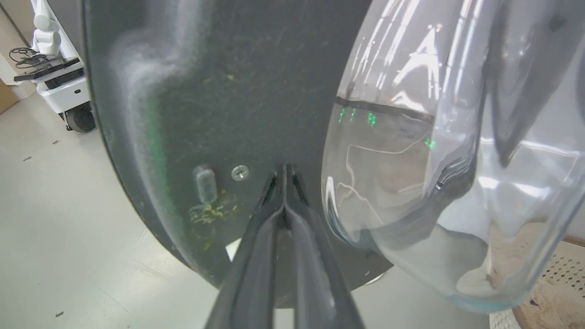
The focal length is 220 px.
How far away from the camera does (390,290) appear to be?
500 millimetres

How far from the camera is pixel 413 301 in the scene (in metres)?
0.474

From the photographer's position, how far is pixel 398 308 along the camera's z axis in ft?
1.544

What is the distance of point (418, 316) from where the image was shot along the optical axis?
452 millimetres

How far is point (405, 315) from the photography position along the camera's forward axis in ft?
1.504

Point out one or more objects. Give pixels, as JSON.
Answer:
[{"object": "glass bowl", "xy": [434, 160]}]
